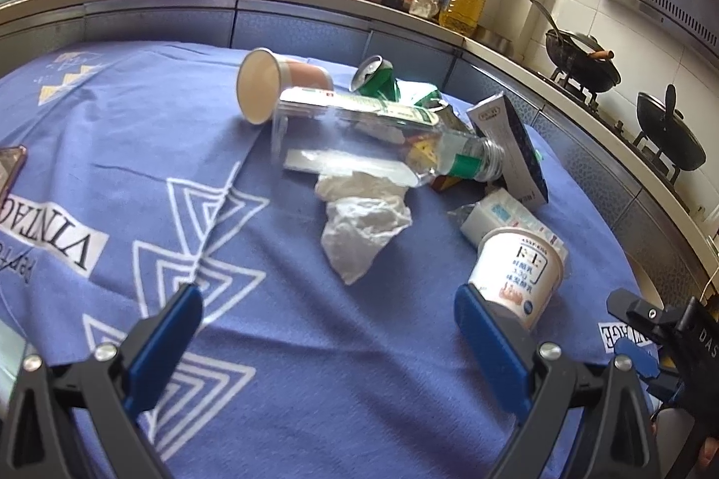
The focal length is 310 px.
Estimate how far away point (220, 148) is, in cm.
25.0
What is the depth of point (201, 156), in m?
0.238
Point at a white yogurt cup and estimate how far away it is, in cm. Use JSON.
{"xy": [516, 273], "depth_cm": 15.2}
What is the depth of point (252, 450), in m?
0.109
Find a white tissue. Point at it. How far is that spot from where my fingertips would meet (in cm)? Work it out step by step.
Where the fingertips would meet: at (326, 287), depth ≈ 13.1 cm
White tissue: at (367, 211), depth ≈ 17.6 cm
Forward = object depth − fingertip depth = 17.6 − 13.1 = 4.5 cm
Right of the fingertips ≈ 2.4 cm
Down from the fingertips ≈ -3.3 cm
Straight-line distance = √(forward² + right² + down²) = √(4.5² + 2.4² + (-3.3)²) = 6.1 cm
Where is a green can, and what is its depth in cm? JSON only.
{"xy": [373, 79], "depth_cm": 30.9}
